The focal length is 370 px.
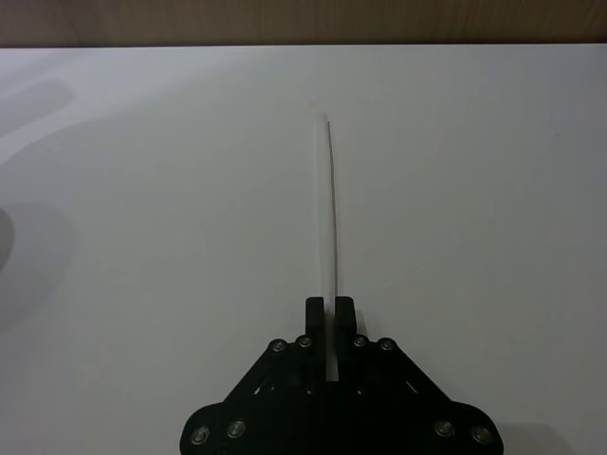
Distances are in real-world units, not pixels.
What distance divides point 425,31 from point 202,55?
203mm

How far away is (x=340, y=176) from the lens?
0.24 m

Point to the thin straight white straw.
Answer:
(331, 208)

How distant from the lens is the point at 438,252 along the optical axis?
196 millimetres

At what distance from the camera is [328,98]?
29.0 cm

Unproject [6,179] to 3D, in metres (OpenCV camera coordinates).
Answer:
(-0.200, -0.032, 0.247)

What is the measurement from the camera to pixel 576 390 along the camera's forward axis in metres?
0.15

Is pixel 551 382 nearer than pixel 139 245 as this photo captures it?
Yes

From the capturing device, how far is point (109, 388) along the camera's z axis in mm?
161

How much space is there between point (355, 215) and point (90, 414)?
0.16 m

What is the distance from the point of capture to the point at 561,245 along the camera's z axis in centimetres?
19.4

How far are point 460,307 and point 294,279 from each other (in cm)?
8.1

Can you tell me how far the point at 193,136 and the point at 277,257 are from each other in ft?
0.41

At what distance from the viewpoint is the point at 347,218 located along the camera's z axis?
8.42 inches

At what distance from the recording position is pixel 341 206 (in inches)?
8.66

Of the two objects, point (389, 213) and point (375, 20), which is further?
point (375, 20)

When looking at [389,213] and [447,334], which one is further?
[389,213]

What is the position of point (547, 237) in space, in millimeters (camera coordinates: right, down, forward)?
(130, 5, 198)
